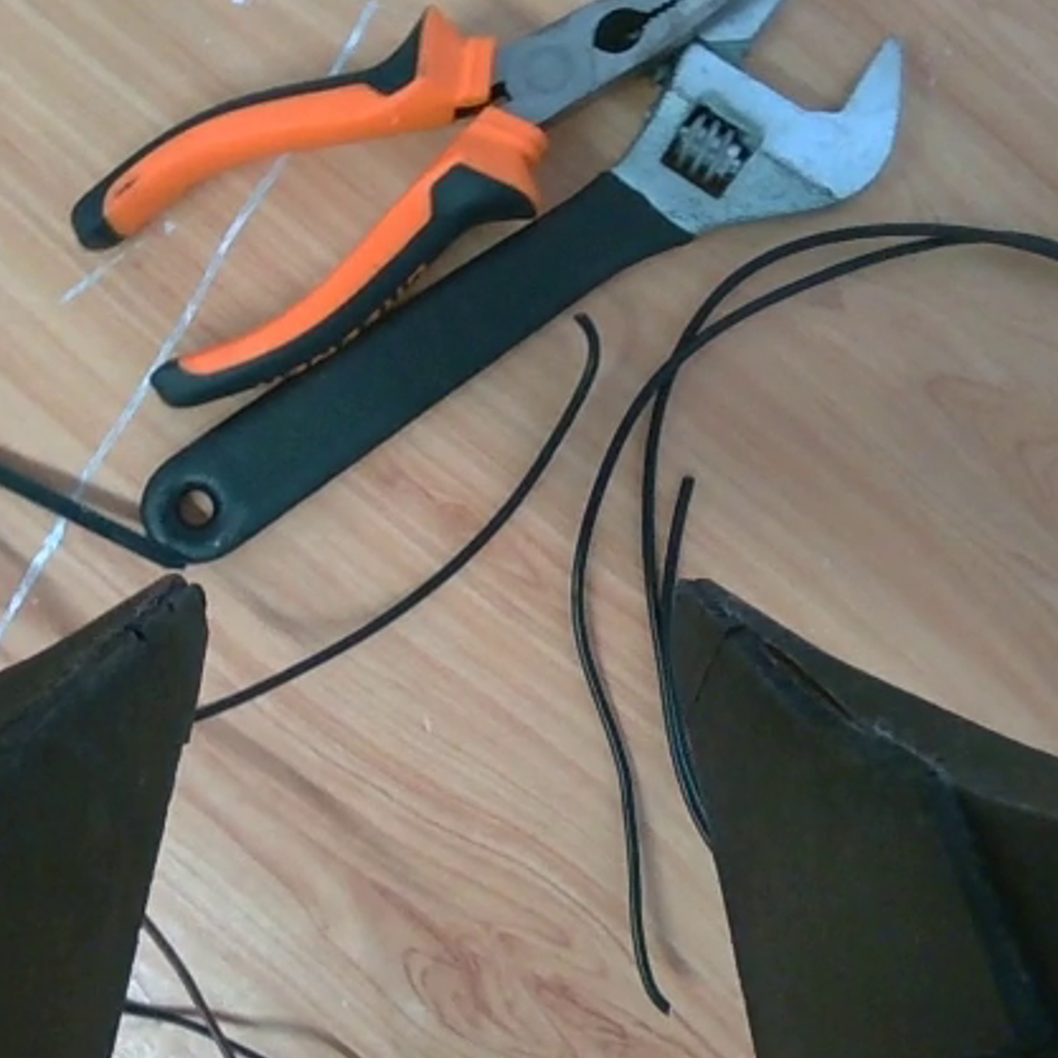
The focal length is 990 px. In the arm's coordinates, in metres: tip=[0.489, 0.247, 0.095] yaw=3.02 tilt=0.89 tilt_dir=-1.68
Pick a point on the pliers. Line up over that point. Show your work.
Pliers: pixel (440, 77)
Going straight down, the gripper lands at: (419, 565)
Gap right in the image ~ 0.005 m
Gap up in the image ~ 0.099 m
Image right, in the arm's axes = (cos(yaw), sin(yaw)) = (cos(3.02), sin(3.02)) = (-0.993, 0.121)
Image up, in the arm's axes = (-sin(yaw), cos(yaw)) = (-0.121, -0.993)
Move = gap right * image right + gap up * image up = 0.005 * (-0.993, 0.121) + 0.099 * (-0.121, -0.993) = (-0.017, -0.098) m
New position = tip + move = (0.489, 0.247) + (-0.017, -0.098) = (0.472, 0.149) m
Length of the move = sqrt((-0.017)**2 + (-0.098)**2) = 0.099 m
Lined up already (within 0.02 m)? 0.099 >= 0.02, so no
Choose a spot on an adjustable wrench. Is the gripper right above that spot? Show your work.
Adjustable wrench: pixel (729, 153)
Going straight down, the gripper lands at: (419, 565)
Gap right in the image ~ 0.067 m
Gap up in the image ~ 0.089 m
Image right, in the arm's axes = (cos(yaw), sin(yaw)) = (cos(3.02), sin(3.02)) = (-0.993, 0.121)
Image up, in the arm's axes = (-sin(yaw), cos(yaw)) = (-0.121, -0.993)
Move = gap right * image right + gap up * image up = 0.067 * (-0.993, 0.121) + 0.089 * (-0.121, -0.993) = (-0.077, -0.080) m
New position = tip + move = (0.489, 0.247) + (-0.077, -0.080) = (0.412, 0.167) m
Length of the move = sqrt((-0.077)**2 + (-0.080)**2) = 0.111 m
Lined up (within 0.02 m)? 0.111 >= 0.02, so no
